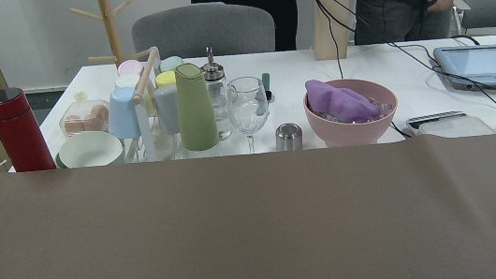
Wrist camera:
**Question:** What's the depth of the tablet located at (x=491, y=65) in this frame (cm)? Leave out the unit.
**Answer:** 117.2

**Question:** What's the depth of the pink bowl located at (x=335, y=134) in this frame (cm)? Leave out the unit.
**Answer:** 86.1

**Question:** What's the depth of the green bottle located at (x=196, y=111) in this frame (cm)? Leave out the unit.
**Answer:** 76.5

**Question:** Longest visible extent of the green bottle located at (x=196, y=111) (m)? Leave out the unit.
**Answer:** 0.155

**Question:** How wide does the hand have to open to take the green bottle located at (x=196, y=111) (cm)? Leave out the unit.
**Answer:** 5.5

